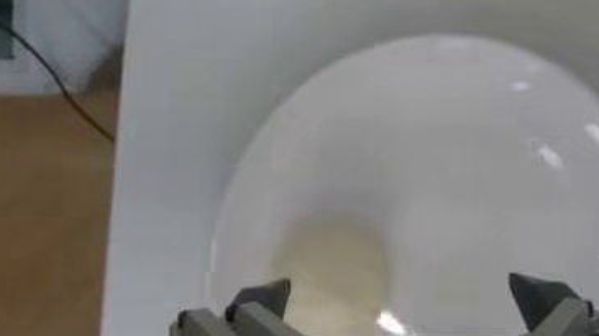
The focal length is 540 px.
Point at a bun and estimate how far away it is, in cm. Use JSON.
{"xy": [335, 276], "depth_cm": 37.5}
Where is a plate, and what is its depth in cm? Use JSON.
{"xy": [506, 148], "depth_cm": 38.6}
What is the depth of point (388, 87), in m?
0.365
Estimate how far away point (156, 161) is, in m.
0.361
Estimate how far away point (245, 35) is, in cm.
36.4
